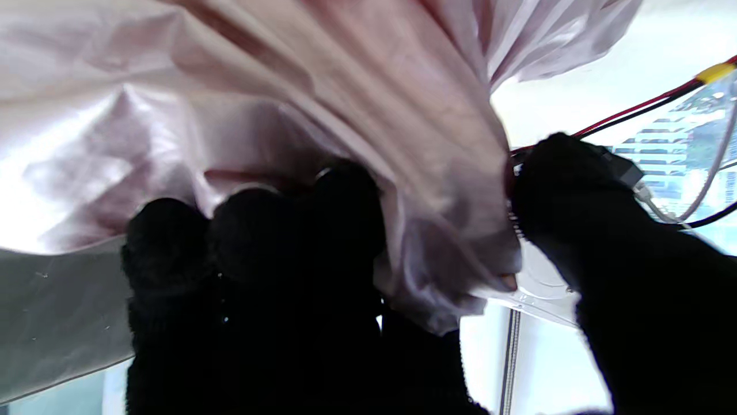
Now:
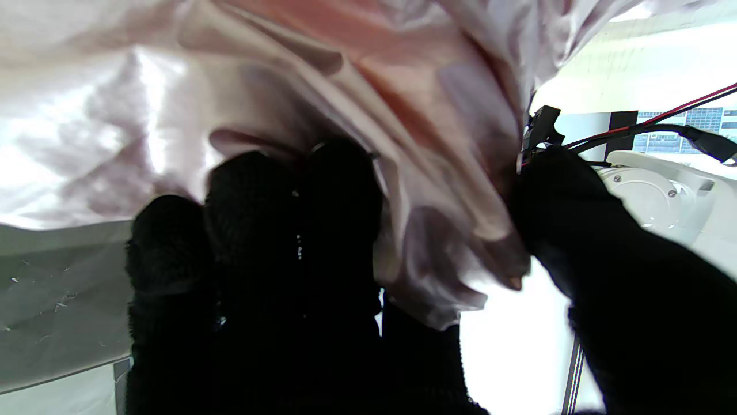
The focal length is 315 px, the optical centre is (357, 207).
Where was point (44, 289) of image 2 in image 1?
out of view
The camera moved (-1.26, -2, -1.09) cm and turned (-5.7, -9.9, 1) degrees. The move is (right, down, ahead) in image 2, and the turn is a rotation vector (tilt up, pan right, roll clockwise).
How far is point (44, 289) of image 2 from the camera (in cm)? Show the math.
In image 1: out of view, so can't triangulate
Depth by eye ~ 37.7 cm
